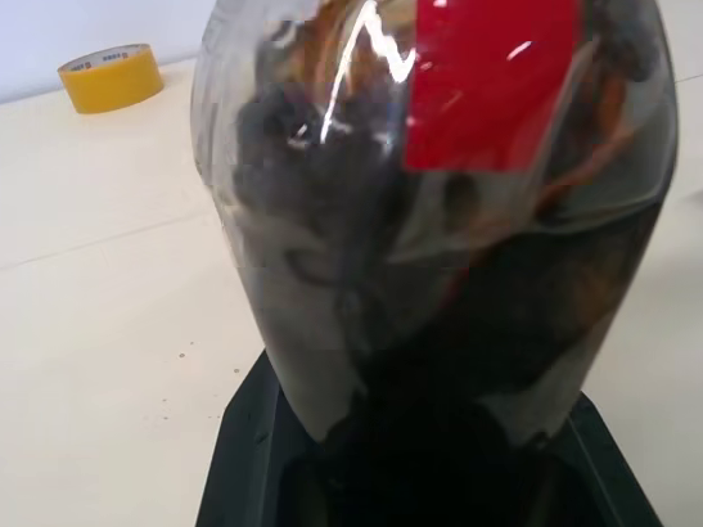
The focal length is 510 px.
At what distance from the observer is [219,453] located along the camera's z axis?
0.064 m

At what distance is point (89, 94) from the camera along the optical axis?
44.4 centimetres

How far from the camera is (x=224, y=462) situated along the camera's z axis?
6.2 cm

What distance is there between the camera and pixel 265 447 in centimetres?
6.2

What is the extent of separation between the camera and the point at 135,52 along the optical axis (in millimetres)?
491

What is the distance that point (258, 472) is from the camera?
0.060 meters

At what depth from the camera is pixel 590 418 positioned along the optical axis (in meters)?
0.070

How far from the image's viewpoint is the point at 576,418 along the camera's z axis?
2.73 inches
